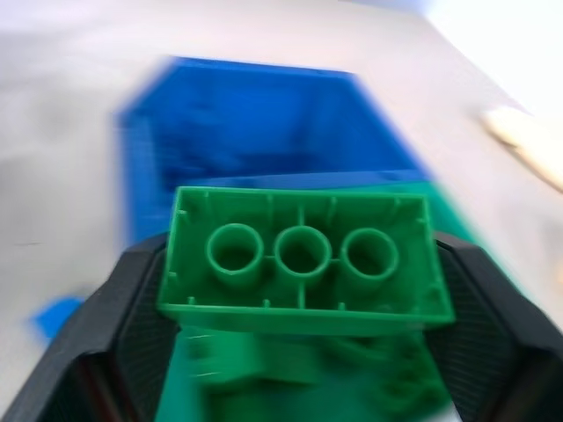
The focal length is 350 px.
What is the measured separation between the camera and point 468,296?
0.066 metres

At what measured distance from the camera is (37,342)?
17.8cm

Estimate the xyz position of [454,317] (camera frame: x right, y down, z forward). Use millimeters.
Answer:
(36, 22, 69)

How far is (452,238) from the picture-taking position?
78 millimetres

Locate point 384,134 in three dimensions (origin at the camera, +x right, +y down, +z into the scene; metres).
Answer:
(0.073, -0.051, 0.234)

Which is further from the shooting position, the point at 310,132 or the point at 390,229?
the point at 310,132

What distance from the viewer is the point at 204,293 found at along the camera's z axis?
0.079m

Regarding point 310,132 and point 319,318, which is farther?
point 310,132

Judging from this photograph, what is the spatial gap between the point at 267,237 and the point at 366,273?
2.4 cm

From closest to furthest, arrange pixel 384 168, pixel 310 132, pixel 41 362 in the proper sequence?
pixel 41 362
pixel 384 168
pixel 310 132

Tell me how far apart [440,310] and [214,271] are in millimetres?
47

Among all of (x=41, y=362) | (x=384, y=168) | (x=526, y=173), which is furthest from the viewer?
(x=526, y=173)

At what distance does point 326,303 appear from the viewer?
7.9cm

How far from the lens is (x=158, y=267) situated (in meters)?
0.072

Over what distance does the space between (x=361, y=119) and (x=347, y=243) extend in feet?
0.643

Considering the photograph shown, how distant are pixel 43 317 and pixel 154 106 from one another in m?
0.138

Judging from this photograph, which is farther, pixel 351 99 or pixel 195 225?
pixel 351 99

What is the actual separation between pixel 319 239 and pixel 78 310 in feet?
0.159

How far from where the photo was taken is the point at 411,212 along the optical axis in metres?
0.080

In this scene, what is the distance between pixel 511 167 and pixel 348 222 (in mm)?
441

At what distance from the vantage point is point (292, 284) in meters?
0.074

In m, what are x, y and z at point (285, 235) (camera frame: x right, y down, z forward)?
(0.002, 0.006, 0.077)

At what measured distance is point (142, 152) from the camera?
0.209m
